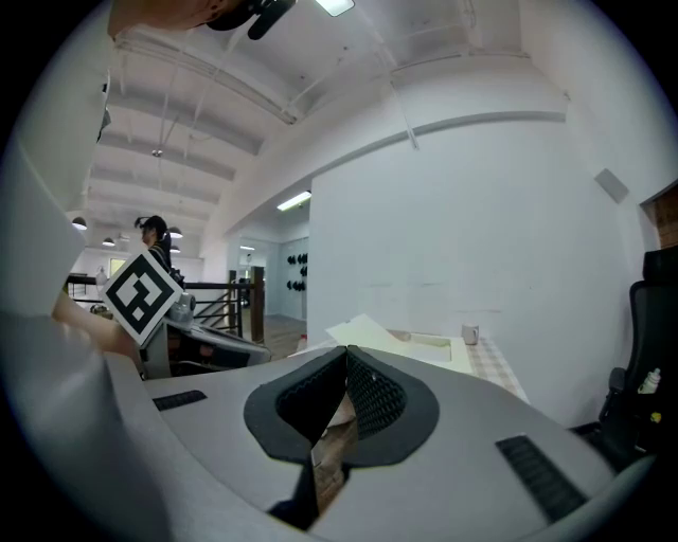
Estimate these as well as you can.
Operator: does pixel (459,193) sit closer to the lens than pixel (385,184) does
Write 1 for yes and 0 for no.
Robot: 1
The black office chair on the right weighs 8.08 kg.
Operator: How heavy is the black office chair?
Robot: 8.08 kg
Operator: Is the spot seen at (408,342) less than 20 inches out from the lens? Write 1 for yes and 0 for no.
Robot: 0
Operator: What's the distance to pixel (295,161) from the camera position in inches?
Robot: ~66.7 inches
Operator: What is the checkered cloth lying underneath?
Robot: The checkered cloth is under the small cup near the white wall.
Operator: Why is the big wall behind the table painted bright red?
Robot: It isn't red; it's white.
Operator: Guess how far pixel (266,306) is from the lens. (Unit: inches)
Robot: ~191.7 inches
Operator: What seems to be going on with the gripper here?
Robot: Moving a gripper near a table, perhaps to handle items on it.
